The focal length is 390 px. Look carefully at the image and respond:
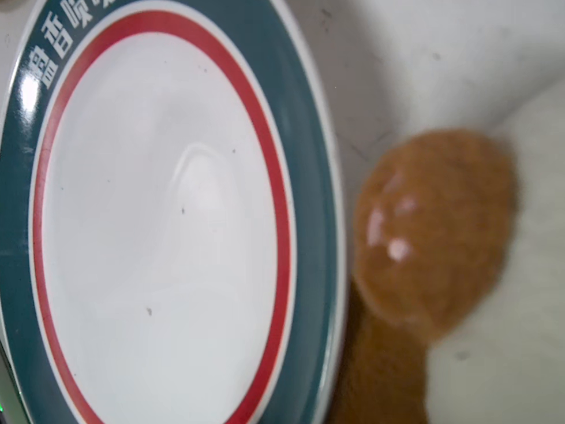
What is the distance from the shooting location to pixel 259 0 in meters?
0.086

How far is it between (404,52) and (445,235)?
0.162 ft

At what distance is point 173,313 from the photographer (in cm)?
11.9

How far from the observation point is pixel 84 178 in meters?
0.148

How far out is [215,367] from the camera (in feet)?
0.354

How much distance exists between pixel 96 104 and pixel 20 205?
64mm

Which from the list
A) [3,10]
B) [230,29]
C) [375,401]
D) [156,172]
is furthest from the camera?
[3,10]

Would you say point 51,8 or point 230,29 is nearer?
point 230,29

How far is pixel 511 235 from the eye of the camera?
0.046 meters

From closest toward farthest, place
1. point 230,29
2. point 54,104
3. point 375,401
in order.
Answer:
point 375,401
point 230,29
point 54,104

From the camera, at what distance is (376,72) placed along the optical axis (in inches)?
3.48

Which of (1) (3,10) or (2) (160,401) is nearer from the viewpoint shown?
(2) (160,401)

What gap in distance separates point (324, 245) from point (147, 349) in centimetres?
8.3

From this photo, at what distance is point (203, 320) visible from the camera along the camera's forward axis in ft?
0.365

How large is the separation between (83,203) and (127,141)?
0.118ft

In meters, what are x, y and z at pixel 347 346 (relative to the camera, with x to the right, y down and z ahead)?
(0.013, 0.026, 0.077)

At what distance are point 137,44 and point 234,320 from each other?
0.281 ft

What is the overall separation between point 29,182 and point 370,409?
0.162 meters

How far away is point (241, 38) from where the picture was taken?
95 mm

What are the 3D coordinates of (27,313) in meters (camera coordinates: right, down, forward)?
(-0.115, 0.043, 0.165)

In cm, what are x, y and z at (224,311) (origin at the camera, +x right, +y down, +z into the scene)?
(-1.6, 2.6, 10.6)

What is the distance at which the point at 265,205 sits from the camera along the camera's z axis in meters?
0.097
